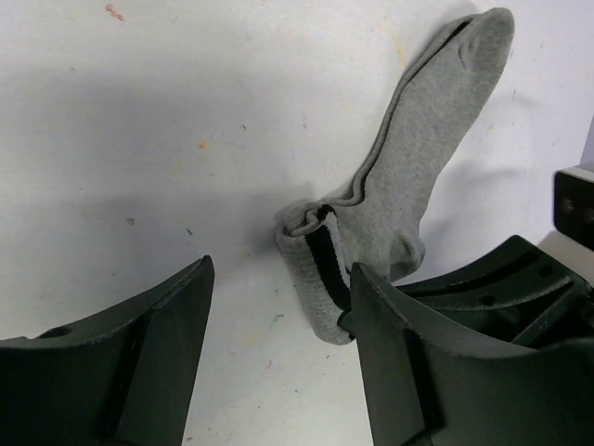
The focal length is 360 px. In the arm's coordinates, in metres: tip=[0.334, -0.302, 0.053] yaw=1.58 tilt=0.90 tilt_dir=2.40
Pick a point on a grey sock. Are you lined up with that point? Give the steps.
Grey sock: at (422, 139)
Spot straight below the gripper: (229, 244)
Error right in the image ≈ 0.138 m
Error up in the image ≈ 0.048 m
Image right, in the arm's axes = (cos(yaw), sin(yaw)) = (cos(1.58), sin(1.58)) = (-0.009, 1.000)
Image up, in the arm's axes = (-sin(yaw), cos(yaw)) = (-1.000, -0.009)
Move = error right × image right + error up × image up = 0.138 × (-0.009, 1.000) + 0.048 × (-1.000, -0.009) = (-0.049, 0.138) m
Goal = tip + move = (0.334, -0.302) + (-0.049, 0.138) = (0.285, -0.164) m
Distance to move = √((-0.049)² + 0.138²) = 0.146 m
Lined up (within 0.02 m)? 0.146 ≥ 0.02, so no
